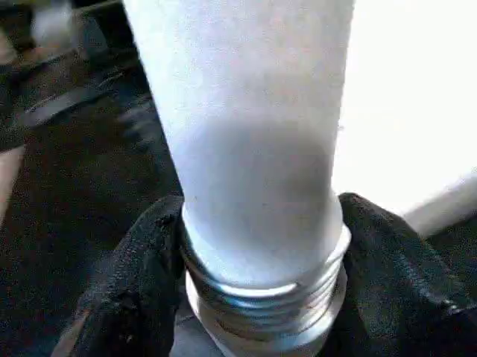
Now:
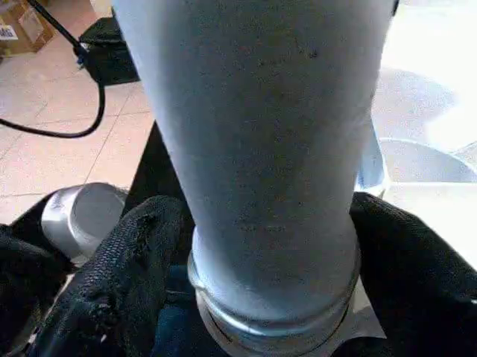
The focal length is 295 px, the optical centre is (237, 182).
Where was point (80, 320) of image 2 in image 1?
on the gripper
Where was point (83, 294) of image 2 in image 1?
on the gripper
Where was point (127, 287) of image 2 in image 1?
on the gripper
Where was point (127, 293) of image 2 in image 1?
on the gripper
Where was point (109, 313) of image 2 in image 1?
on the gripper
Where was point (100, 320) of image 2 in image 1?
on the gripper
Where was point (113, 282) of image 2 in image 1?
on the gripper
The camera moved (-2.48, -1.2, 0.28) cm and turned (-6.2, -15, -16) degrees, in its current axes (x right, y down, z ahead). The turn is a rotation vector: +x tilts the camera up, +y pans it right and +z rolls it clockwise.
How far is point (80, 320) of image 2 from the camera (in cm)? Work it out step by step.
Same point in image 1: it moves with the camera, so can't triangulate
Depth by eye ≈ 5.8 cm
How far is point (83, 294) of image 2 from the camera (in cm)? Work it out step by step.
Same point in image 1: it moves with the camera, so can't triangulate
Depth by eye ≈ 6.1 cm
